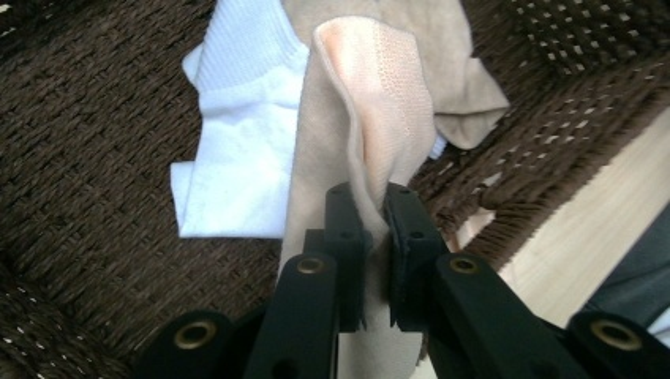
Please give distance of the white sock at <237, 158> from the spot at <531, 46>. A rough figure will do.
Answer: Around 25 centimetres, point to point.
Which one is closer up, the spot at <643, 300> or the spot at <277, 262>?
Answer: Pretty sure it's the spot at <277, 262>.
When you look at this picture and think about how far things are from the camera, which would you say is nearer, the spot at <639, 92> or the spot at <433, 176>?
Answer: The spot at <639, 92> sits closer.
